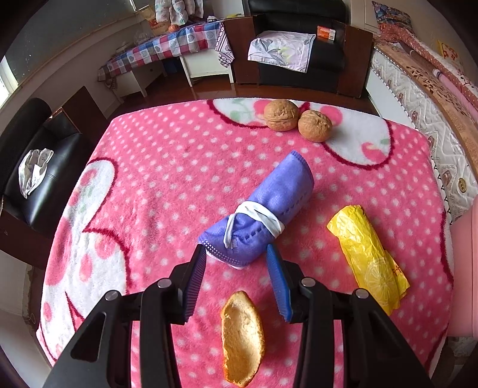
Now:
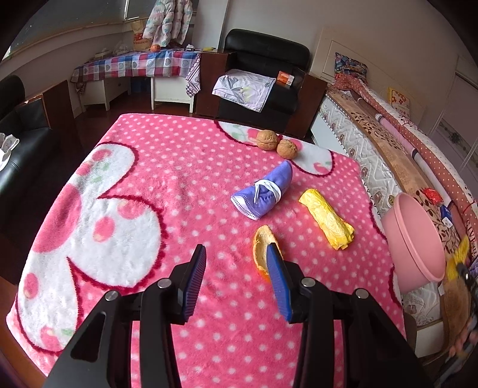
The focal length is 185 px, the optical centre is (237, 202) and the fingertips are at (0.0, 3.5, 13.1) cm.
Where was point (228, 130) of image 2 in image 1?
[225, 110]
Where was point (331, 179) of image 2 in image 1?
[389, 171]
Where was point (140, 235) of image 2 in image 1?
[110, 279]
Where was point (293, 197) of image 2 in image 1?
[318, 219]
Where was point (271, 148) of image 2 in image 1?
[289, 128]
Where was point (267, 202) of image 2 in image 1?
[250, 244]
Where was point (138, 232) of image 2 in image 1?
[108, 275]
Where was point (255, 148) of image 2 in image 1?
[265, 130]
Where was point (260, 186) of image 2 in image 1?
[237, 216]
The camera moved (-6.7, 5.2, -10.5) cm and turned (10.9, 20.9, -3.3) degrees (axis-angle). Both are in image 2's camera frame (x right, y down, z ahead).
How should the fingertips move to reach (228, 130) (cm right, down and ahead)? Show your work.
Same point in image 1: (225, 110)
Lens distortion: small
With the camera's turn undone = (225, 110) rotated by (-10.9, -20.9, 3.3) degrees = (161, 142)
Disparity in x = 161 - 228 = -67 px
Pixels from centre = 161 - 237 = -76 px
Depth = (focal length * move right - pixels from centre * move ahead) / disparity = (185 * (-6.7) - (-76) * (-10.5)) / (-67) = (-1239.5 - 798) / (-67) = -2037.5 / (-67) = 30.4 cm
Right of the camera ~ -1.7 cm
Down from the camera ~ -12.6 cm
Offset = (right, down, depth) - fingertips = (-1.7, -12.6, 30.4) - (0.0, 3.5, 13.1) = (-1.7, -16.1, 17.3) cm
Is that point where the fingertips would close? no
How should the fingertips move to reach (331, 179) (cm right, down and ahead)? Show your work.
Same point in image 1: (389, 171)
Lens distortion: large, but it has little effect on this depth
With the camera's turn undone = (389, 171) rotated by (-10.9, -20.9, 3.3) degrees = (298, 215)
Disparity in y = 215 - 179 = 36 px
Pixels from centre = 215 - 202 = 13 px
Depth = (focal length * move down - pixels from centre * move ahead) / disparity = (185 * 5.2 - 13 * (-10.5)) / 36 = (962 - (-136.5)) / 36 = 1098.5 / 36 = 30.5 cm
Right of the camera ~ 17.1 cm
Down from the camera ~ -4.3 cm
Offset = (right, down, depth) - fingertips = (17.1, -4.3, 30.5) - (0.0, 3.5, 13.1) = (17.1, -7.8, 17.4) cm
Is that point where the fingertips would close? no
